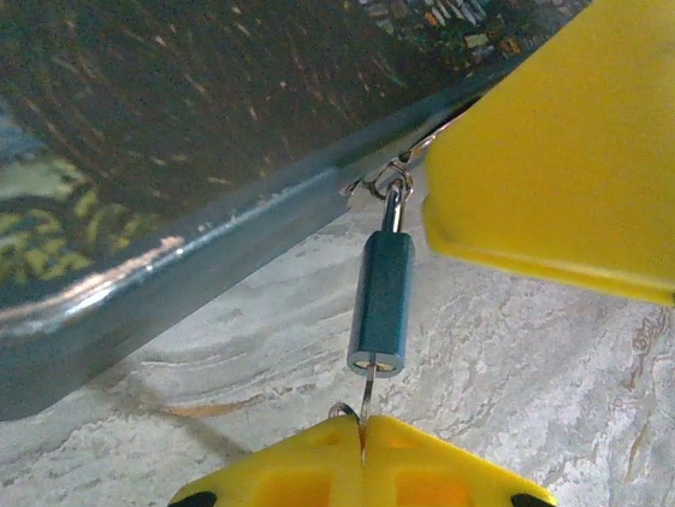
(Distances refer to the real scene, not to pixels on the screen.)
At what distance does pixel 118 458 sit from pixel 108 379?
0.054ft

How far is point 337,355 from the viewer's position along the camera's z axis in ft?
0.436

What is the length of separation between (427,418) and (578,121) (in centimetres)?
11.0

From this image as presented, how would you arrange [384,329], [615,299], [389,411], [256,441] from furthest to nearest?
[615,299] → [389,411] → [256,441] → [384,329]

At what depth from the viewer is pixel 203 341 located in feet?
0.381

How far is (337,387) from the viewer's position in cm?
12.9

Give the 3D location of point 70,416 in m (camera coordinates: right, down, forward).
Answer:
(-0.054, 0.033, 0.097)

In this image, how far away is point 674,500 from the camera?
184mm

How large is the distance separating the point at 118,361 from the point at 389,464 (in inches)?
2.57

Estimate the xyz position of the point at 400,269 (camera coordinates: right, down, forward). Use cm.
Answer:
(1.2, 0.3, 9.3)

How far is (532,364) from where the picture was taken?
173 millimetres

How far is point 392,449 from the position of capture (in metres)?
0.076

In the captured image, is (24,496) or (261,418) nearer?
(24,496)

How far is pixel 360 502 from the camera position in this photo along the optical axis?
0.060 metres

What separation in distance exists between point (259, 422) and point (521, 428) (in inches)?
3.72

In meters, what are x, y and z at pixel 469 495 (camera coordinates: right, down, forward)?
(0.018, 0.033, 0.063)

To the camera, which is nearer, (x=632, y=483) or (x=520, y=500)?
(x=520, y=500)

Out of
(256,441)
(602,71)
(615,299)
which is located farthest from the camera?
(615,299)

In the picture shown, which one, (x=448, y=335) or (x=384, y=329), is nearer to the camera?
(x=384, y=329)

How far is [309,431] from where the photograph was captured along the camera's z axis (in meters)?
0.082

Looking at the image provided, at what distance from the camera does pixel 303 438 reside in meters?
0.079

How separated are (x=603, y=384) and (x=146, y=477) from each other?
177mm
